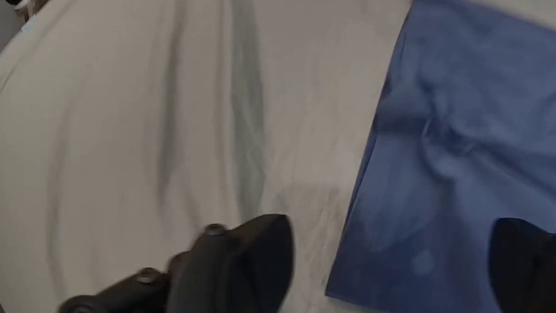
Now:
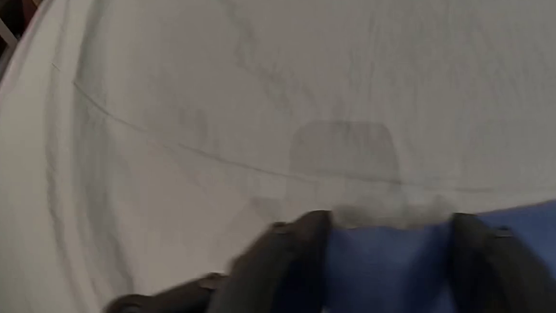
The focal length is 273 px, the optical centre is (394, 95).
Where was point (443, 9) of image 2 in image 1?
[483, 3]
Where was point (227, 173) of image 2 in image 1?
[361, 29]
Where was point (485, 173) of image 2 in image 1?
[495, 66]
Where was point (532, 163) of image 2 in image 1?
[520, 72]
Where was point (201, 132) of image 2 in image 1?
[344, 10]
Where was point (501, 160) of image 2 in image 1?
[504, 65]
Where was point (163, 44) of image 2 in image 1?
out of view
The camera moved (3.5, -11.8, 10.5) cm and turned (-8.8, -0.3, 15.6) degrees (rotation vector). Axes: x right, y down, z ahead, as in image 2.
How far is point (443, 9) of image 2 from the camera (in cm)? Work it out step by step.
Same point in image 1: (483, 3)
Lens distortion: too large to triangulate
Depth by eye ~ 16.6 cm
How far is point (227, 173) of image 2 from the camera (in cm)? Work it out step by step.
Same point in image 1: (361, 29)
Lens distortion: too large to triangulate
Depth by eye ~ 11.3 cm
